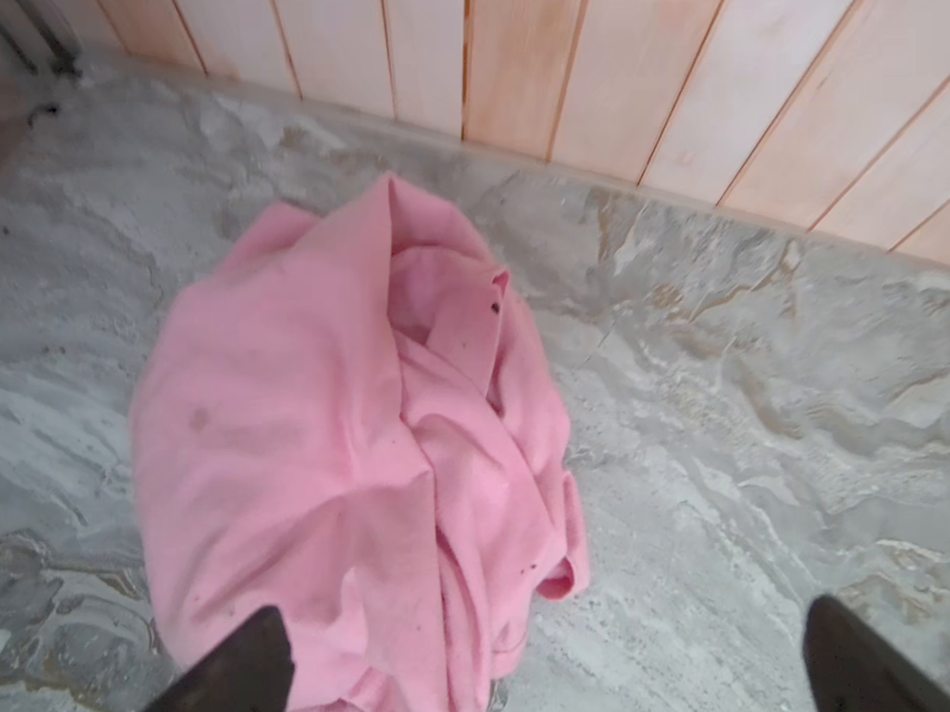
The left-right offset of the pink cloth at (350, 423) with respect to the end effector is 79 mm to the left.
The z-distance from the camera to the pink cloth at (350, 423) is 218 mm.
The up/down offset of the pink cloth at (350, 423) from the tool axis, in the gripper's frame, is 42 mm down.
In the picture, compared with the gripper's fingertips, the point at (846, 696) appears lower.
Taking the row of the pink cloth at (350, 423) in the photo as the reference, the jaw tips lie below it.
